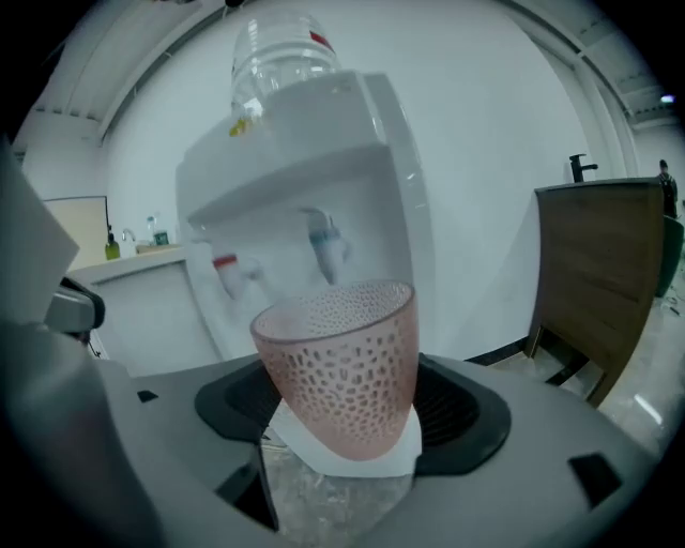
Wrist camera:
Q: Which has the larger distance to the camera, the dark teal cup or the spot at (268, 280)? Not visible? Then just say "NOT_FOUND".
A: NOT_FOUND
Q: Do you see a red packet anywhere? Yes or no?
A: No
Q: Where along the depth axis is the spot at (253, 256), counting from the camera, in metres?
A: 0.188
Q: How much distance separates the camera from the spot at (244, 297), in metres?
A: 0.205
Q: Give me the range from the camera to the pink cup. Give it in metres. Not visible? Then just say "NOT_FOUND".
A: 0.048
